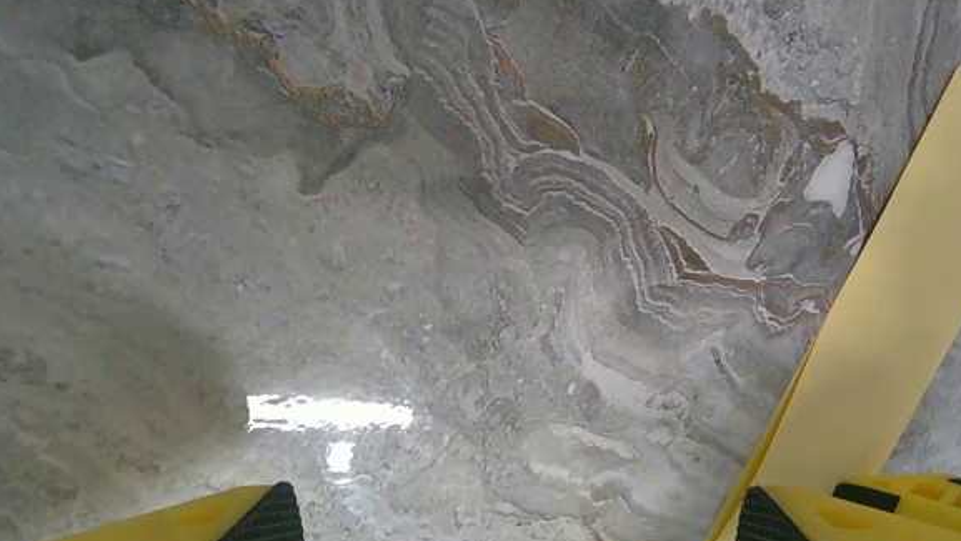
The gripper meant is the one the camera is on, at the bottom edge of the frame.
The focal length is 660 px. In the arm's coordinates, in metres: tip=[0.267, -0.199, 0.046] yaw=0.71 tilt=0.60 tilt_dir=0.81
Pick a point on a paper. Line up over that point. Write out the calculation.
Paper: pixel (900, 342)
Where the gripper would land: (411, 406)
Error right in the image ≈ 0.183 m
Error up in the image ≈ -0.041 m (measured parallel to the ground, though from here the point appears above the landing spot)
Image right, in the arm's axes = (cos(yaw), sin(yaw)) = (cos(0.71), sin(0.71)) = (0.758, 0.652)
Image up, in the arm's axes = (-sin(yaw), cos(yaw)) = (-0.652, 0.758)
Move = error right × image right + error up × image up = 0.183 × (0.758, 0.652) + (-0.041) × (-0.652, 0.758) = (0.165, 0.088) m
New position = tip + move = (0.267, -0.199) + (0.165, 0.088) = (0.432, -0.111) m
Length of the move = √(0.165² + 0.088²) = 0.187 m
Lined up to begin with (within 0.02 m)? 0.187 ≥ 0.02, so no
